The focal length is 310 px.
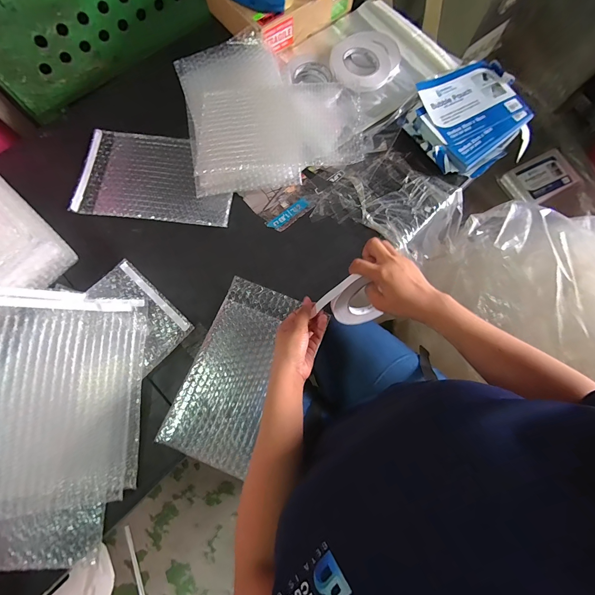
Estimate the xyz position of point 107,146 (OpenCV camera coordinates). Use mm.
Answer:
(-384, -305, 616)

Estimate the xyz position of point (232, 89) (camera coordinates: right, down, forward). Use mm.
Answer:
(-125, -396, 582)

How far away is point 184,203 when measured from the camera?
591 mm

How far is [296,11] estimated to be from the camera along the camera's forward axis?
0.636 m

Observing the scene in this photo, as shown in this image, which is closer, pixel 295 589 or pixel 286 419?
pixel 295 589

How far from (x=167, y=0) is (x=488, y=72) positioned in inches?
29.63

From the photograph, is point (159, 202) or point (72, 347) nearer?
point (72, 347)

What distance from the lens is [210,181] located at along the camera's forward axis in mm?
569

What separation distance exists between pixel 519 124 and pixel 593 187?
1214 millimetres

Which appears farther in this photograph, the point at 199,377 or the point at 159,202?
the point at 159,202

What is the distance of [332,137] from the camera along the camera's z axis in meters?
0.583

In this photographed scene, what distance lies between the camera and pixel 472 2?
97.1cm

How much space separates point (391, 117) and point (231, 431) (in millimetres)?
660

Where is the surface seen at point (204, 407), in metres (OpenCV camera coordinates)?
(-0.154, 0.180, 0.500)

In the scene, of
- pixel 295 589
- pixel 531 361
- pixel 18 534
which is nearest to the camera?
pixel 295 589

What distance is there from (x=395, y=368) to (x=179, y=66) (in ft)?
2.424

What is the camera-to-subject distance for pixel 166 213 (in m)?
0.583

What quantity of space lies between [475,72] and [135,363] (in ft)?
2.928

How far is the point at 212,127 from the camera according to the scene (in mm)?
566

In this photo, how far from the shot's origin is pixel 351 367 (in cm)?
55.0

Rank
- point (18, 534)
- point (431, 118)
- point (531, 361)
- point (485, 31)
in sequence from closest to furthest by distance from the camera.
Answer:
point (531, 361) < point (18, 534) < point (431, 118) < point (485, 31)

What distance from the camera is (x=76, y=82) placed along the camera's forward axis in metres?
0.727

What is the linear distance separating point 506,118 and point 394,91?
236 millimetres
